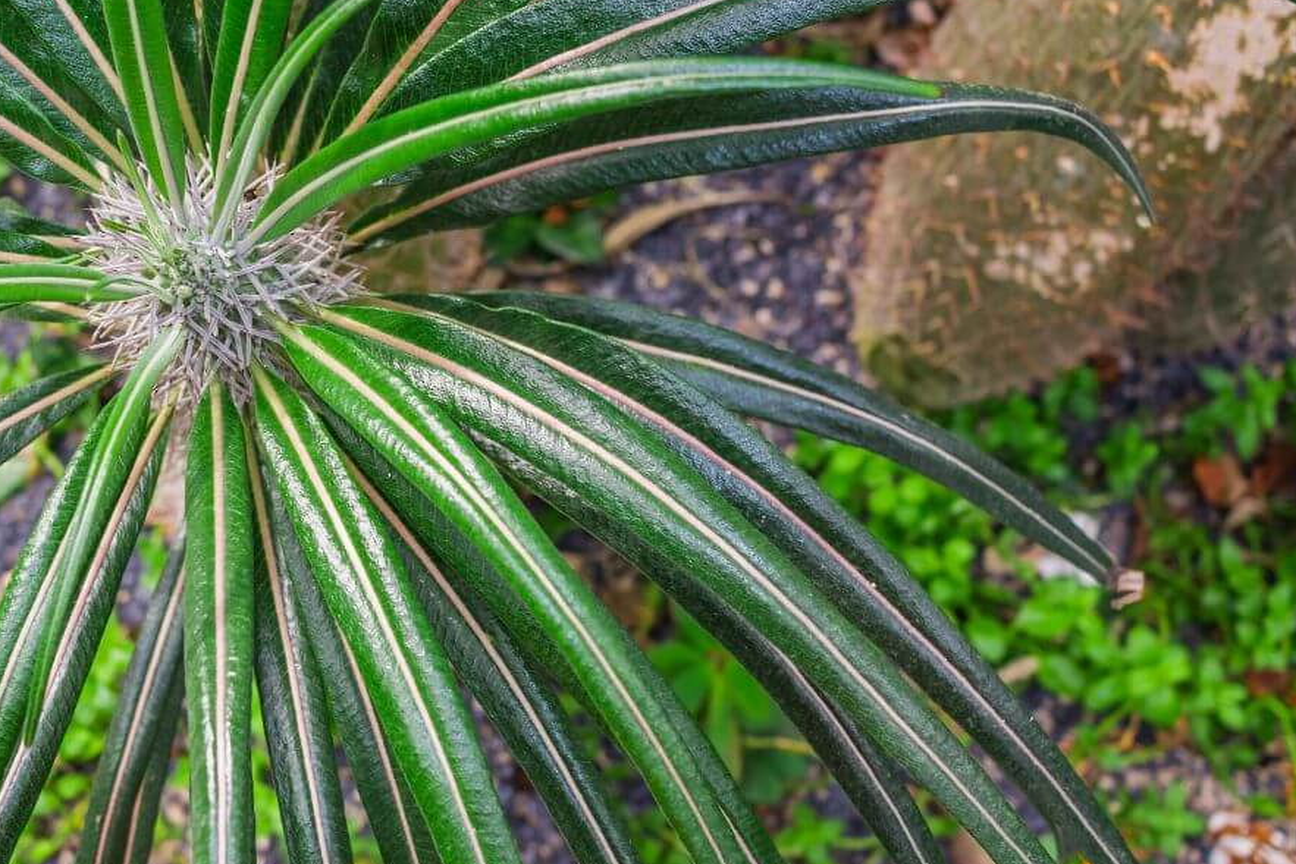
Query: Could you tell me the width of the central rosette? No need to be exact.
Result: 8 centimetres.
